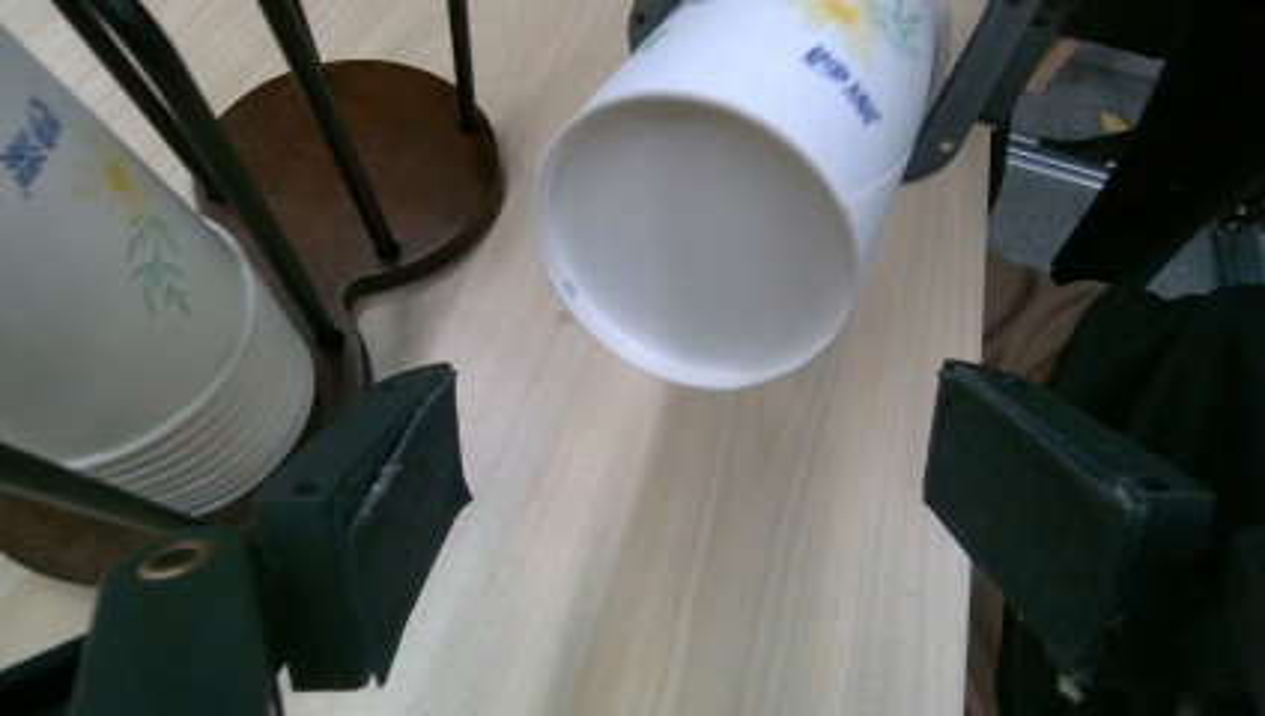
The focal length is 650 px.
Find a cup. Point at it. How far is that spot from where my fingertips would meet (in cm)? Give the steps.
Where the fingertips would meet: pixel (688, 401), depth: about 11.4 cm
Cup: pixel (723, 168), depth: about 9.1 cm
Forward = object depth - fingertip depth = 9.1 - 11.4 = -2.3 cm
Right of the fingertips: about 0.3 cm
Down from the fingertips: about -3.4 cm
Total distance = sqrt(forward^2 + right^2 + down^2) = sqrt((-2.3)^2 + 0.3^2 + (-3.4)^2) = 4.1 cm
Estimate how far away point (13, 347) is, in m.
0.109
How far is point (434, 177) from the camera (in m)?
0.238
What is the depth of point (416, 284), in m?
0.229
